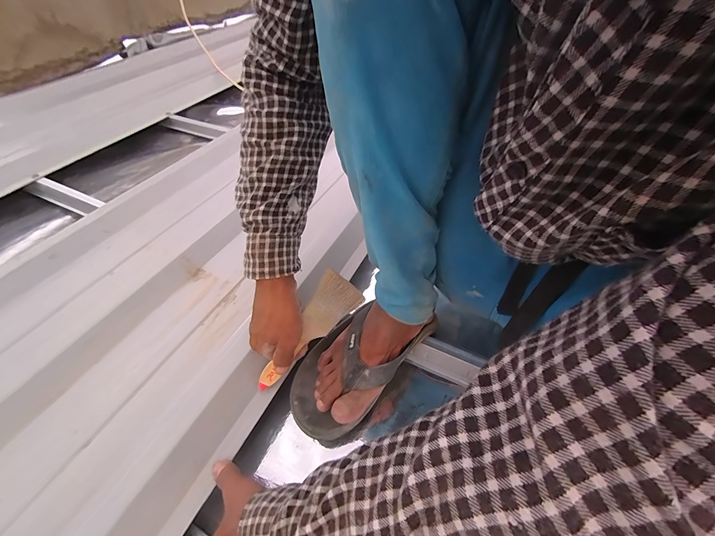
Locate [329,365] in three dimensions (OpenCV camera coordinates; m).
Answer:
(-0.037, 0.133, 0.409)

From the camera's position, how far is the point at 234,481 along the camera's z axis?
301 mm

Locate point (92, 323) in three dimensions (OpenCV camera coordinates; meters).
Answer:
(-0.369, 0.078, 0.422)

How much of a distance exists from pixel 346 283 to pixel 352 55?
22.8cm

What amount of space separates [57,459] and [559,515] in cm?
48.6

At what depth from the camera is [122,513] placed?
0.956 ft

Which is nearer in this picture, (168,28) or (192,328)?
(192,328)

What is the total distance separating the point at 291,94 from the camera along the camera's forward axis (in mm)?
308

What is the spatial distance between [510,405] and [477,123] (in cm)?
19.9

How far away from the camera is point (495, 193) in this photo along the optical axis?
7.92 inches

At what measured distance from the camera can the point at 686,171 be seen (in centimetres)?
12.1

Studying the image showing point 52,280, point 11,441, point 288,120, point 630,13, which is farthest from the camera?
point 52,280

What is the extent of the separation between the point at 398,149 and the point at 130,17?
155.7 centimetres

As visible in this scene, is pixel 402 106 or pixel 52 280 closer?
pixel 402 106

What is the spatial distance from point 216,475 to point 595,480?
361 mm

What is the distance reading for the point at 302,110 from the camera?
1.043 feet

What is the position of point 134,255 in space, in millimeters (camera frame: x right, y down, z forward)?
(-401, -22, 543)

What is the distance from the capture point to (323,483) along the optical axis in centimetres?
20.6

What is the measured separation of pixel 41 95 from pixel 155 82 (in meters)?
0.329

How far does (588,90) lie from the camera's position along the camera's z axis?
0.426 ft

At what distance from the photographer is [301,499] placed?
0.220 m

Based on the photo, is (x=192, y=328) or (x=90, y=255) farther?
(x=90, y=255)

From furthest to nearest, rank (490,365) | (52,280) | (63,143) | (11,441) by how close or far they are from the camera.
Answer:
(63,143)
(52,280)
(11,441)
(490,365)
